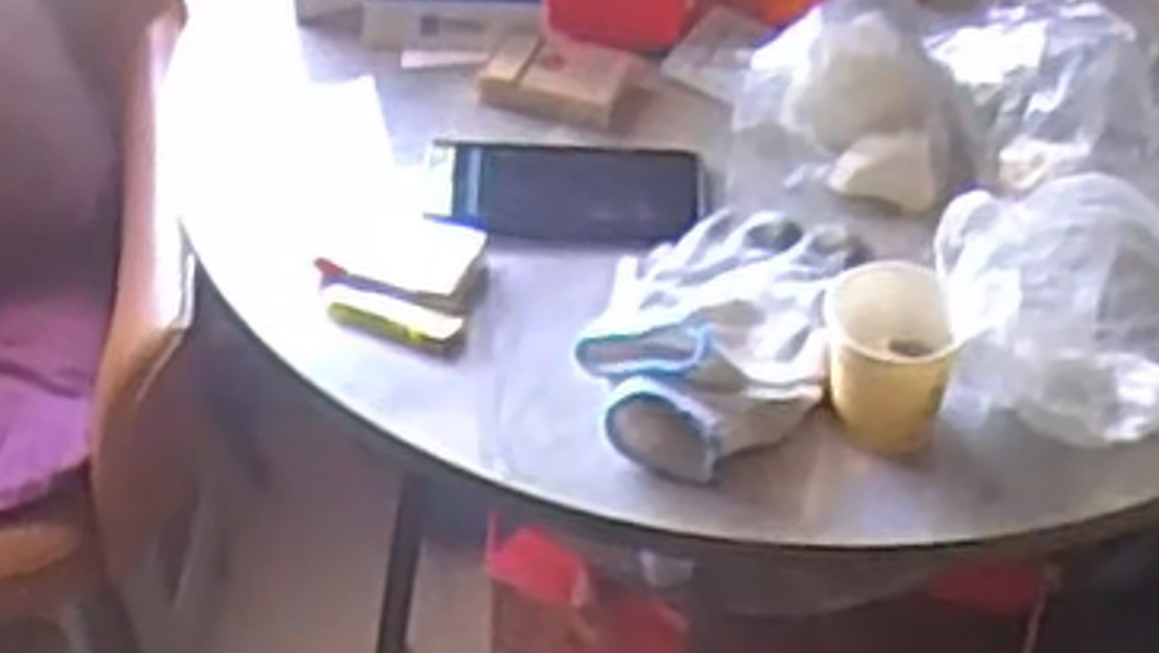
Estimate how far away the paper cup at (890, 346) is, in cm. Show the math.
Opposite edges: (890, 260), (890, 455)
Actual span ≈ 10.0 cm
Apparent span = 455 - 260 = 195 px
Focal length ≈ 1880 px
Depth = focal length × actual span / apparent span = 1880 × 10.0 / 195 = 96.4 cm
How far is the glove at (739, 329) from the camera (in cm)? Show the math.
Opposite edges: (609, 442), (859, 240)
Actual span ≈ 17.2 cm
Apparent span = √((859 - 609)² + (442 - 240)²) = 321 px
Depth = focal length × actual span / apparent span = 1880 × 17.2 / 321 = 100.7 cm
